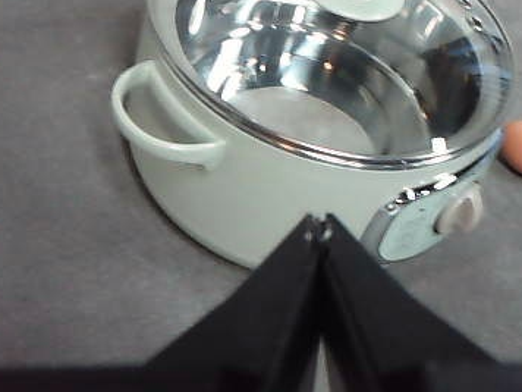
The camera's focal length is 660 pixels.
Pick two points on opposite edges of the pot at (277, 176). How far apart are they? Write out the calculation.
True size ~ 21.9 cm
Opposite edges: (139, 51), (499, 145)
Size in pixels = sqrt((499 - 139)**2 + (145 - 51)**2) = 372 px
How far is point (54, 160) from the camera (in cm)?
45.2
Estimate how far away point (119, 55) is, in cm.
53.6
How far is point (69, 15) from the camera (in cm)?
55.2
